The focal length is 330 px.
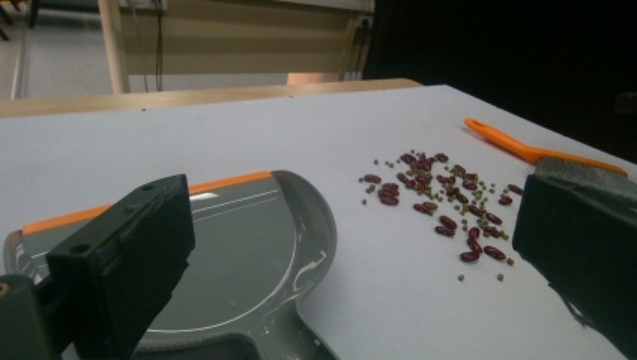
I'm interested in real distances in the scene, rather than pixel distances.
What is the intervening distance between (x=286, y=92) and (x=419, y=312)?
43.5cm

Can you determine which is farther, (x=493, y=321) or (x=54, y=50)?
(x=54, y=50)

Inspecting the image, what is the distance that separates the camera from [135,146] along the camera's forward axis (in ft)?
0.99

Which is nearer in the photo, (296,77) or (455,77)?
(455,77)

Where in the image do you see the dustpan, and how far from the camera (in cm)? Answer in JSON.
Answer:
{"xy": [248, 240], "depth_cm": 22.2}

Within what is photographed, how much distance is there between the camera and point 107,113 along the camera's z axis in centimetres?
34.7

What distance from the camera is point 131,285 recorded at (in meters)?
0.06

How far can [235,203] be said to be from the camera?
254 mm

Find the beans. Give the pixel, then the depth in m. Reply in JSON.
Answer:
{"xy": [448, 222], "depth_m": 0.282}

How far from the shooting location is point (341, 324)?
0.610 feet

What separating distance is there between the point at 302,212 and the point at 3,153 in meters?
0.24

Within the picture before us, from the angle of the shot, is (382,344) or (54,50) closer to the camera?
(382,344)

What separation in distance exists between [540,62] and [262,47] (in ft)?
3.78

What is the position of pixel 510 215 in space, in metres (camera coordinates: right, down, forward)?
(0.186, 0.034, 0.315)

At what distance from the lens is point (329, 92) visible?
59.3cm

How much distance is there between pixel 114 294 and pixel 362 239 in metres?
0.21

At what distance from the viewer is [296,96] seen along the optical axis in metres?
0.49

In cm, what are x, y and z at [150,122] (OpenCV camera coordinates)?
(-18.0, -6.2, 34.9)

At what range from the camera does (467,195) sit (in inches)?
13.11
